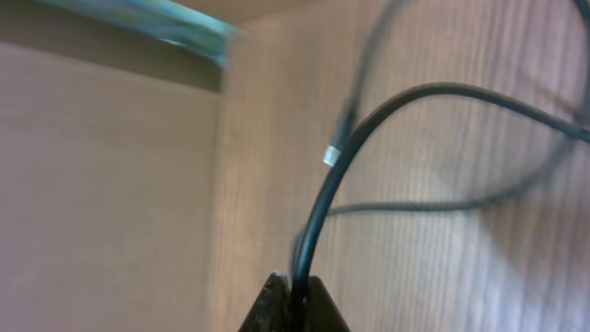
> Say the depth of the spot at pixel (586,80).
6 in
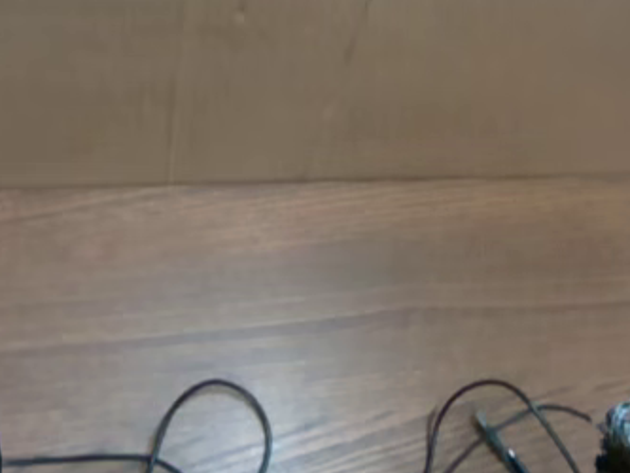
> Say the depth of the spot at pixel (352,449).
22 in
